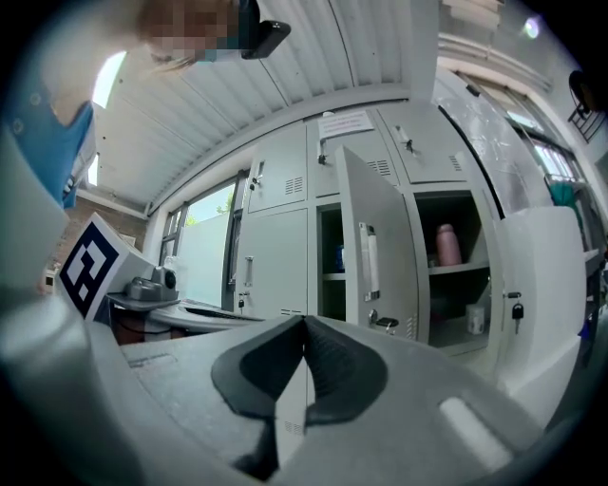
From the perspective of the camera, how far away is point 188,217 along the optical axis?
2.412 metres

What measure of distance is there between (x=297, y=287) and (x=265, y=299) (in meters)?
0.126

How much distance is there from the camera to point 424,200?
0.354 m

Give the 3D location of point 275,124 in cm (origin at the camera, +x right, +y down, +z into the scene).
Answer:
(-32.9, -132.9, 132.1)

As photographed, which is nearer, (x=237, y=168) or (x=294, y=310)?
(x=294, y=310)

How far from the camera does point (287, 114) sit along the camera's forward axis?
1221mm

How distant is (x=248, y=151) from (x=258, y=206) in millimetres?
1515

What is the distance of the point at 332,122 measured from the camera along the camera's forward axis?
50.9 cm

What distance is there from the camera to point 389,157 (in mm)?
392

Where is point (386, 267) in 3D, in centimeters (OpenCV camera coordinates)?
(13.4, 4.0, 21.8)

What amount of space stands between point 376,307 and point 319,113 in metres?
1.791

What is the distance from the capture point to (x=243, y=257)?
518 mm

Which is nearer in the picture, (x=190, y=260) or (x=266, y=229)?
(x=266, y=229)

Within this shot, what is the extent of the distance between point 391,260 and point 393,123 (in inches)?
21.92

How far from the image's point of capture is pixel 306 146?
1.745 feet

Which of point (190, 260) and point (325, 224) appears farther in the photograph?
point (190, 260)

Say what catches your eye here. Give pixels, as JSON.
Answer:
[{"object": "pink bottle", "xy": [446, 245]}]

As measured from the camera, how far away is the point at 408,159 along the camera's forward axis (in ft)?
1.187
